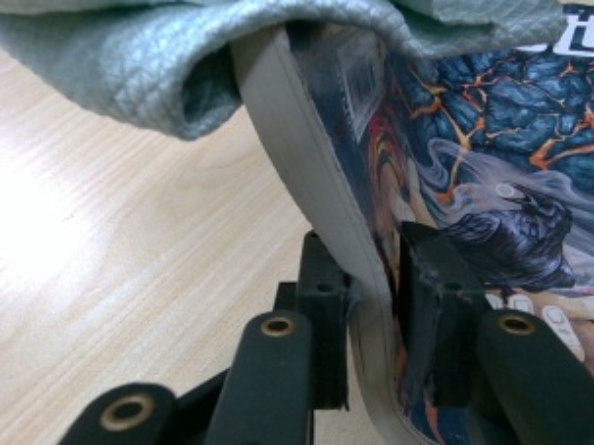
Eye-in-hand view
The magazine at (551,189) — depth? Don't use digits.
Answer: One hundred fifty-nine millimetres.
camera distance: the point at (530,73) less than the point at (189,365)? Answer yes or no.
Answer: No.
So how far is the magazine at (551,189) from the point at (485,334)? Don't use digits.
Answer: One hundred twenty-three millimetres.
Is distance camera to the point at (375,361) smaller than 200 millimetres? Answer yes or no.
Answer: Yes.
